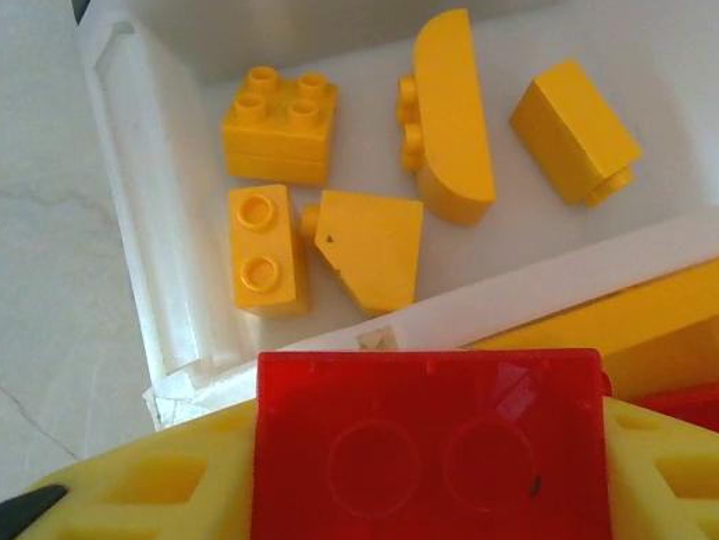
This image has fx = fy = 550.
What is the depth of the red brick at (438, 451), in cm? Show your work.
True span ≈ 4.5 cm
Edges: (256, 451), (604, 451)
Span in the image = 604 − 256 = 348 px
Distance from the camera = focal length × true span / span in the image = 550 × 4.5 / 348 = 7.1 cm
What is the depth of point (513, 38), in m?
0.203
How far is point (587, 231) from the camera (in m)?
0.187
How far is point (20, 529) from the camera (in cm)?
5.6
